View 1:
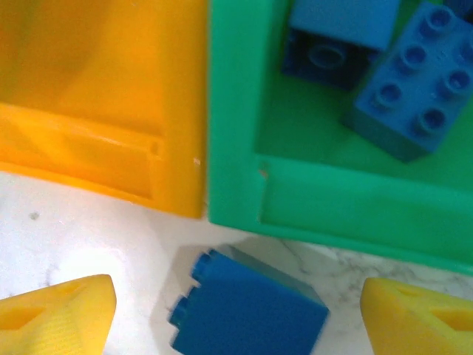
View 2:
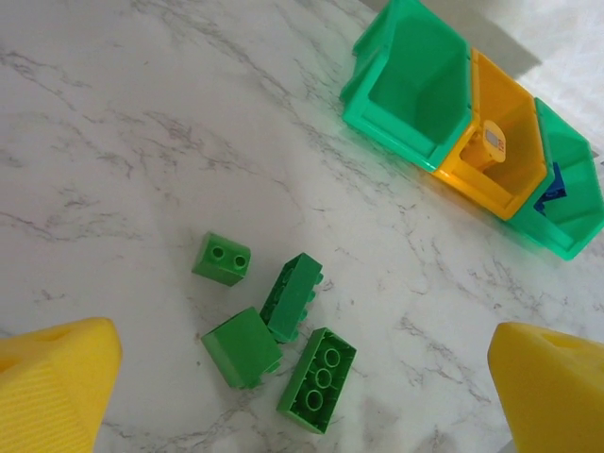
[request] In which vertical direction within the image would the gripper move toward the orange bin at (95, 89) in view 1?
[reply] up
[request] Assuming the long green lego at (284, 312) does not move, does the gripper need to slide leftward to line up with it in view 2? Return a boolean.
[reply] True
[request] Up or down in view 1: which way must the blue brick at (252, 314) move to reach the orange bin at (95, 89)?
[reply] up
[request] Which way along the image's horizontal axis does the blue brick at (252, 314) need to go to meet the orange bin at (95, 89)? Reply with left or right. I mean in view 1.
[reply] left
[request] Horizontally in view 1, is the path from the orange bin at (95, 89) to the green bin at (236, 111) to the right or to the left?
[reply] right
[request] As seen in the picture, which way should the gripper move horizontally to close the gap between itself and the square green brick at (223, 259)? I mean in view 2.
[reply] left
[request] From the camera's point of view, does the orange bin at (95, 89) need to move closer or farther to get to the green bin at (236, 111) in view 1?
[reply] closer
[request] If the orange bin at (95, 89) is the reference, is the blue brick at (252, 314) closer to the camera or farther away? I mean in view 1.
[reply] closer
